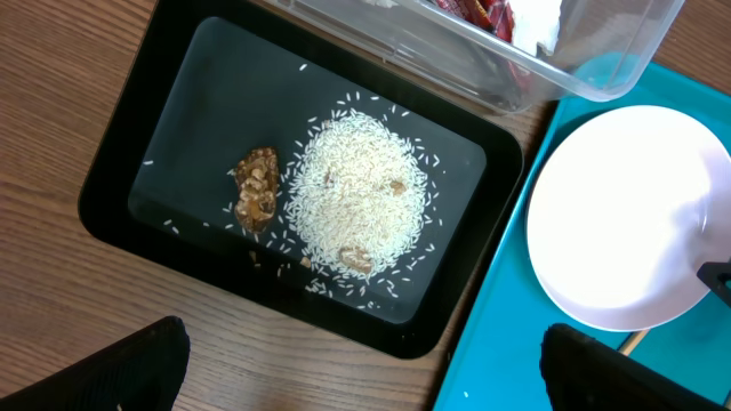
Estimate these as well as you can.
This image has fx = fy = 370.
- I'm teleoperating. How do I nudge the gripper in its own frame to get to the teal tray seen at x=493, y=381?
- Right: 4.5in, down: 8.4in and forward: 6.2in.
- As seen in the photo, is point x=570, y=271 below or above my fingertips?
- Above.
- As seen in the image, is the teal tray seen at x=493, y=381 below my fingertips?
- Yes.
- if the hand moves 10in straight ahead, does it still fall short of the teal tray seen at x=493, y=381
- No.
